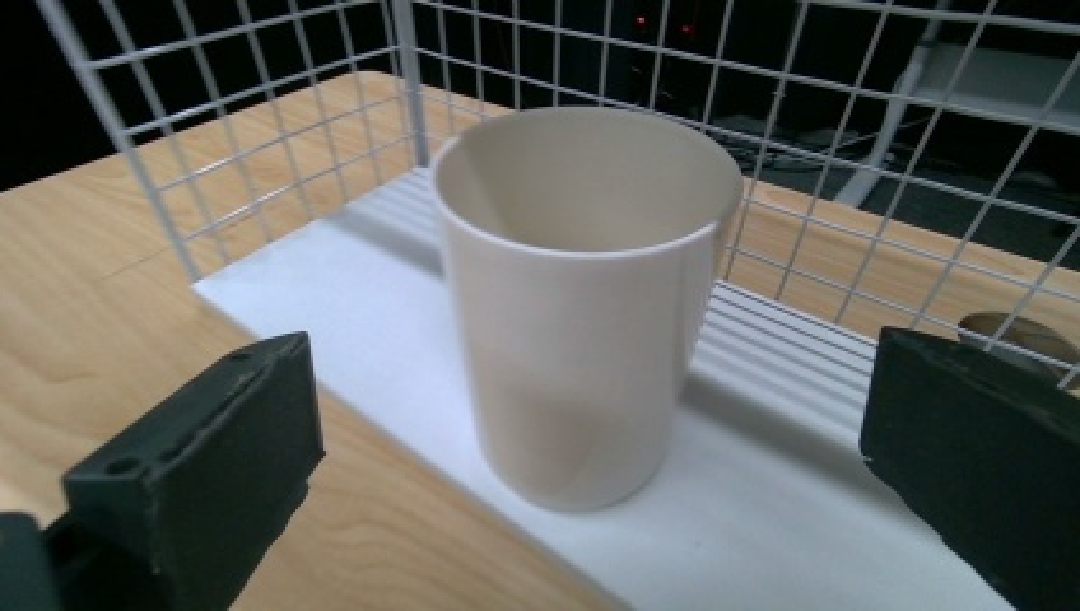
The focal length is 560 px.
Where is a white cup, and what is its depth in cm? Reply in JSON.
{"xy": [579, 299], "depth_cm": 11.0}
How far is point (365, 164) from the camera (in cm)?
39.1
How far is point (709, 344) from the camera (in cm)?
22.9
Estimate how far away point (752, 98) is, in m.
1.91
